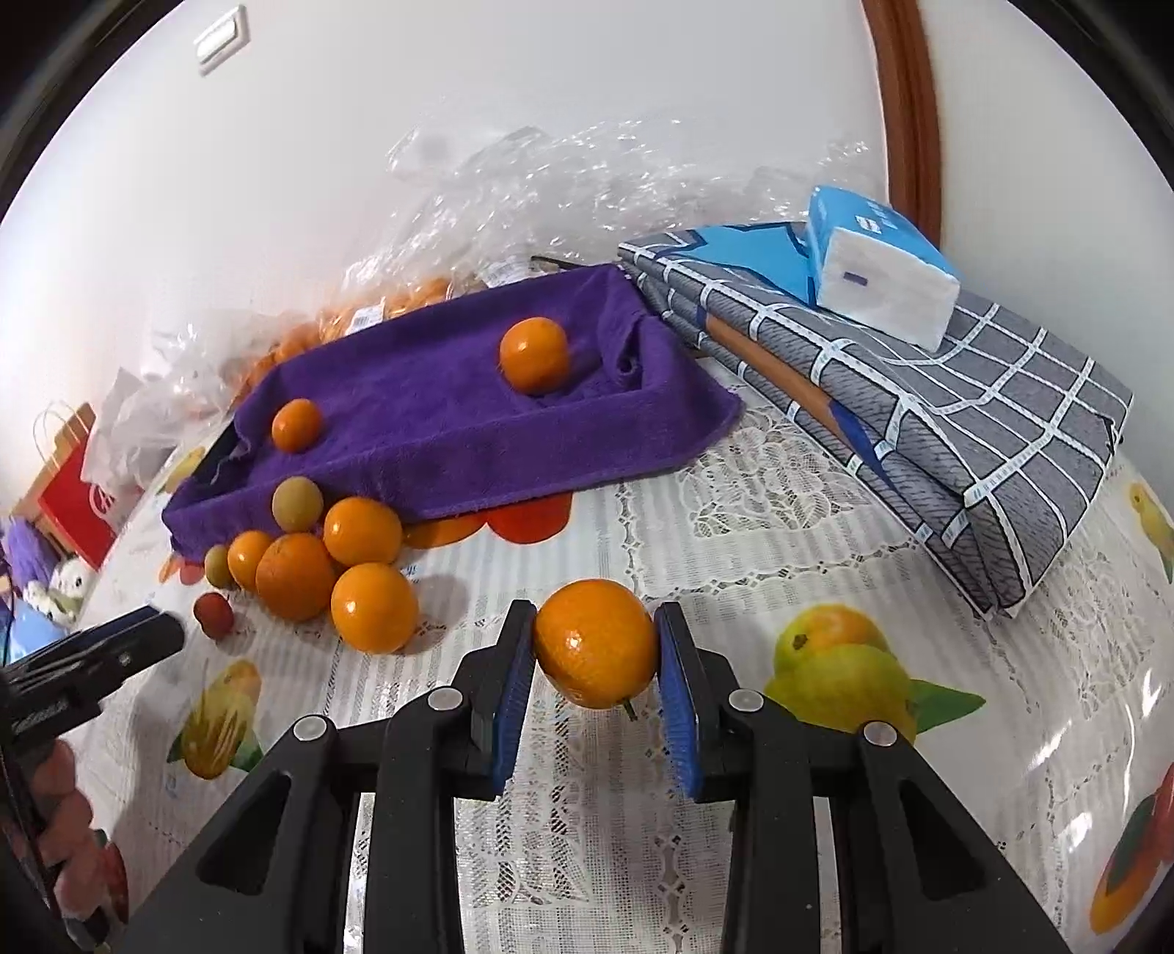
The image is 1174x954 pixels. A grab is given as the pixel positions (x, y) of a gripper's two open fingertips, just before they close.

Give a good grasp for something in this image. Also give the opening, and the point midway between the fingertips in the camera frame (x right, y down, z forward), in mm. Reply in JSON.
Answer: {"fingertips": [[338, 671], [437, 575]], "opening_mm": 56, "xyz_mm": [-79, 48, 154]}

